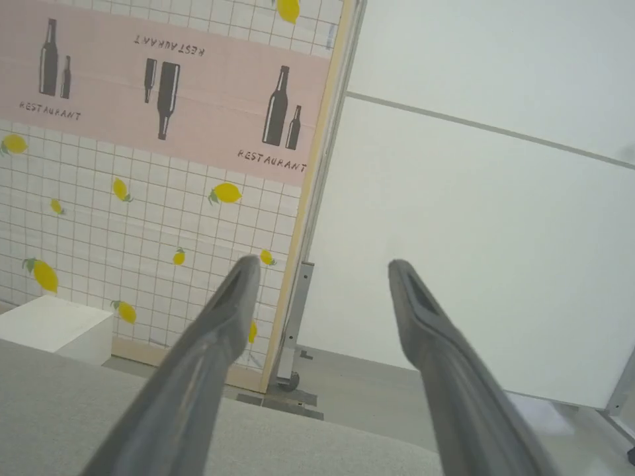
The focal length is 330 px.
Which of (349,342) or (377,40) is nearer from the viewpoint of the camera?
(377,40)

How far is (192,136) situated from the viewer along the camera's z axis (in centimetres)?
82.1

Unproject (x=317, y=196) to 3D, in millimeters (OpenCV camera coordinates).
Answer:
(-1, -118, 943)

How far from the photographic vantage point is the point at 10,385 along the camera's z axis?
0.36 meters

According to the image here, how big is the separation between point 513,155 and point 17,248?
57.95 inches

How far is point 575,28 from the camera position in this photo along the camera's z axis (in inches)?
34.70

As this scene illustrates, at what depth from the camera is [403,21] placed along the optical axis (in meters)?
0.91

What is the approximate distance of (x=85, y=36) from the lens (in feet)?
2.55

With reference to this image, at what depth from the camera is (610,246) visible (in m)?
0.99

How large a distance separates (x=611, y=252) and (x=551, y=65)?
588mm

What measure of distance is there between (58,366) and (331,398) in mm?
796

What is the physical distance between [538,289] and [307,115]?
884mm

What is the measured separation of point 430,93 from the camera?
0.94 m

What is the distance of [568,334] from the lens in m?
1.06

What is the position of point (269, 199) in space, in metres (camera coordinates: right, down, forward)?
(-0.123, -0.098, 0.845)

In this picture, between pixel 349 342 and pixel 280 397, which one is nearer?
pixel 280 397
